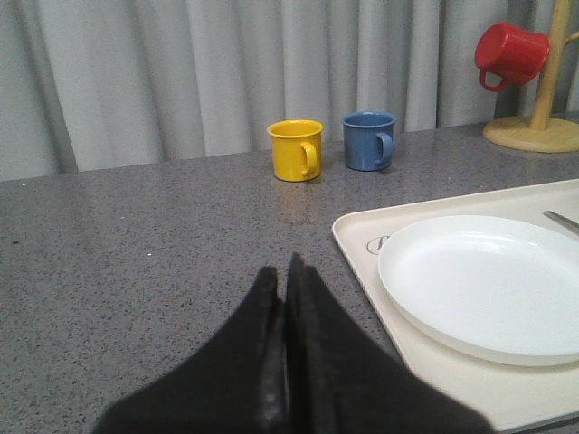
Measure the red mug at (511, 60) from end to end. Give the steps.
Real size ≈ 9.3 cm
Edges: (476, 49), (541, 69)
Apparent size = sqrt((541 - 476)^2 + (69 - 49)^2) = 68 px
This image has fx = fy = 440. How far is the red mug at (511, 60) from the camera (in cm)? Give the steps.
Distance from the camera = focal length * real size / apparent size = 440 * 9.3 / 68 = 60.2 cm
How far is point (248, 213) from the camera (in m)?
0.537
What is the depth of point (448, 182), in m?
0.584
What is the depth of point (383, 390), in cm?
6.4
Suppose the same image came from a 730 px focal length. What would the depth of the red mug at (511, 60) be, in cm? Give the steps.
Distance from the camera = focal length * real size / apparent size = 730 * 9.3 / 68 = 99.8 cm
